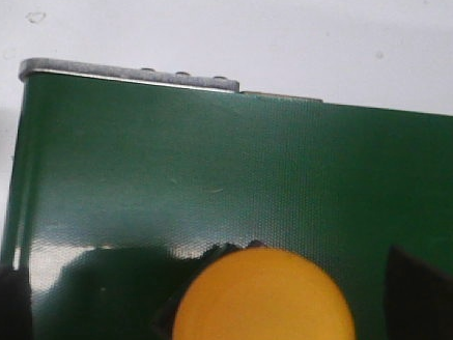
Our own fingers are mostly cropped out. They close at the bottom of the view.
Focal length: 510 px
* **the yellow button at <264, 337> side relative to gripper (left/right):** right
